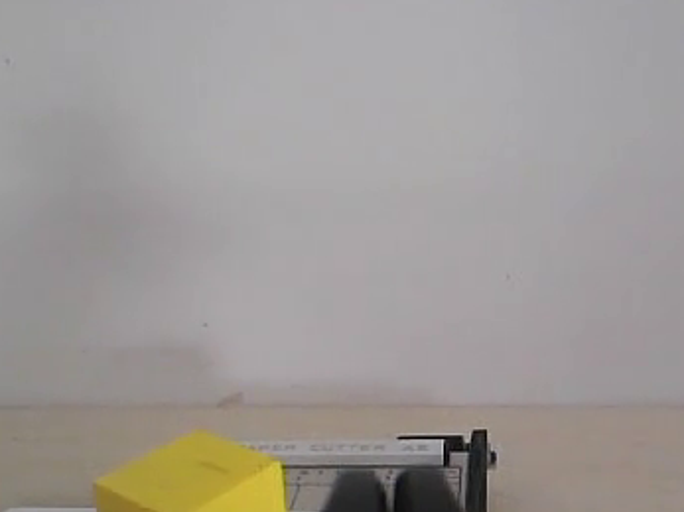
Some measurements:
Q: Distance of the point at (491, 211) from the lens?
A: 64.8 centimetres
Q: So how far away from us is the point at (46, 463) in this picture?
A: 67.3 centimetres
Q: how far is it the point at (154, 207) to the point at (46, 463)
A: 18.9 centimetres
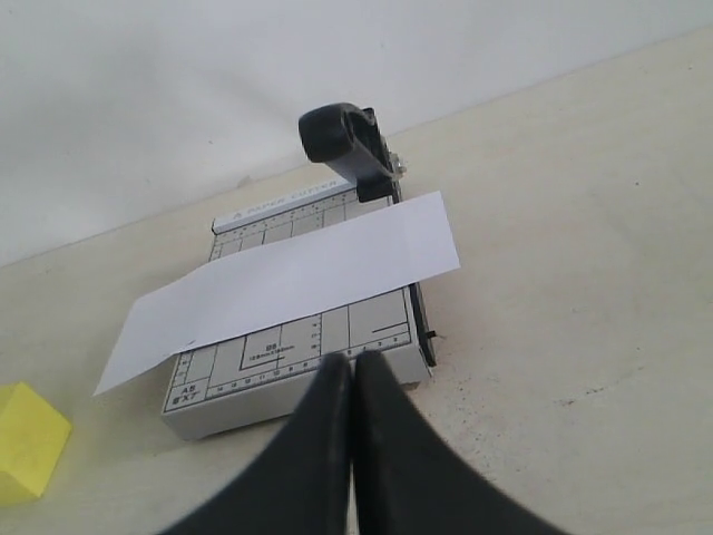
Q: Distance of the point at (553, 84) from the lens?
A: 59.1 centimetres
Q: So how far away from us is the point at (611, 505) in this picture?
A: 26.1 centimetres
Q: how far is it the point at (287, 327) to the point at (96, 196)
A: 40.7 centimetres
